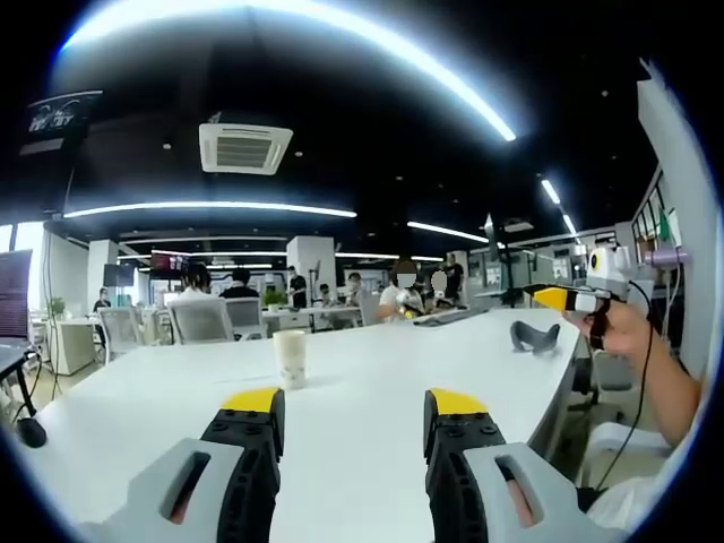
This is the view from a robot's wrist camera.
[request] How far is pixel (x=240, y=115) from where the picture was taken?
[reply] 1.67 meters.
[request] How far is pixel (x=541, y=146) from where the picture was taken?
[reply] 2.07 meters.
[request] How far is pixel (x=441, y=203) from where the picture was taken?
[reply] 4.07 meters.
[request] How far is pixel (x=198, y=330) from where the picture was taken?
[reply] 1.20 meters.
